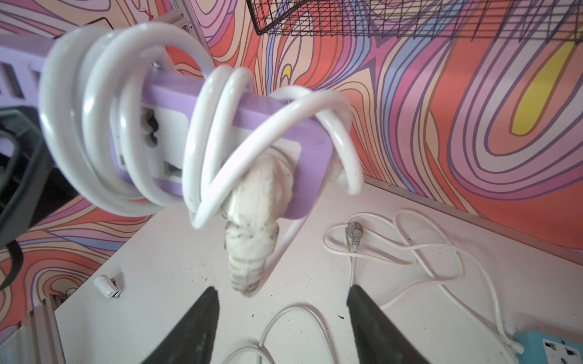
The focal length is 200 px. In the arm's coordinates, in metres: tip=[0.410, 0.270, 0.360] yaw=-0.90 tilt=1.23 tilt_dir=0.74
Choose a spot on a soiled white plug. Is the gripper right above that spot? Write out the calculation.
Soiled white plug: pixel (252, 239)
Where the gripper would land: (321, 363)
Error right in the image: about -0.005 m
Error up in the image: about 0.008 m
Image right, in the arm's axes = (cos(yaw), sin(yaw)) = (cos(-0.90), sin(-0.90)) = (0.622, -0.783)
Image up, in the arm's axes = (-sin(yaw), cos(yaw)) = (0.783, 0.622)
Move = error right * image right + error up * image up = -0.005 * (0.622, -0.783) + 0.008 * (0.783, 0.622) = (0.003, 0.009) m
Goal = tip + move = (0.410, 0.270) + (0.003, 0.009) = (0.413, 0.279) m
Distance to move = sqrt(0.003^2 + 0.009^2) = 0.009 m
Lined up (within 0.02 m)? 0.009 < 0.02, so yes
